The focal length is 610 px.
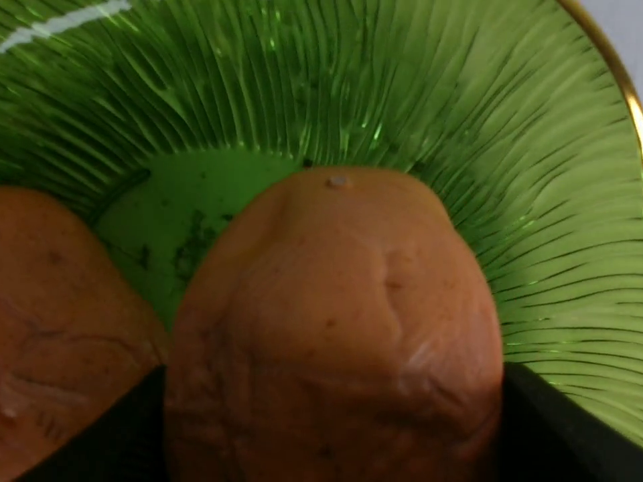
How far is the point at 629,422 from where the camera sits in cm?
16.9

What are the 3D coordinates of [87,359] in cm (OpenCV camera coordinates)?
(-4.9, 2.5, 12.7)

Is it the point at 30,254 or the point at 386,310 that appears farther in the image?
the point at 30,254

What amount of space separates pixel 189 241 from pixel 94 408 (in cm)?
6.6

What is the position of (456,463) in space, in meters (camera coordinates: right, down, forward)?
(0.019, 0.032, 0.086)

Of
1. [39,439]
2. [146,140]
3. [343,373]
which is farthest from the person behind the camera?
[146,140]

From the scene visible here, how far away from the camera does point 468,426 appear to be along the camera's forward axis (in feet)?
0.28

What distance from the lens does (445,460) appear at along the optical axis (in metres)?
0.09

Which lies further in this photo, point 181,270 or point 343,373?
point 181,270

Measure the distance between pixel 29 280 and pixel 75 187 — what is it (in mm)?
52

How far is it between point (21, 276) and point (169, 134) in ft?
0.21

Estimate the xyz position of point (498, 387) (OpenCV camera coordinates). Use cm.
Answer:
(2.8, 2.3, 9.6)

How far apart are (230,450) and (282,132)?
11.0 cm

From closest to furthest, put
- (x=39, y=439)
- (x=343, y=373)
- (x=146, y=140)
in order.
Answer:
(x=343, y=373)
(x=39, y=439)
(x=146, y=140)

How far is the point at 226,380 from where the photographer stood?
0.08 metres

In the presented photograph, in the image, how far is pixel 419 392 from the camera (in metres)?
0.08

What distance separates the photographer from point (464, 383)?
3.41 inches

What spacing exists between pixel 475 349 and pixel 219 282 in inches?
1.54

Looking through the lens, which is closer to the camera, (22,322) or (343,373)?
(343,373)

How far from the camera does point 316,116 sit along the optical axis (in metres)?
0.17

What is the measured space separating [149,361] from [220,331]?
0.06 meters

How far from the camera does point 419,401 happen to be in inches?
3.26

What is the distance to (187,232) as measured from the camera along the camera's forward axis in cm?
18.0
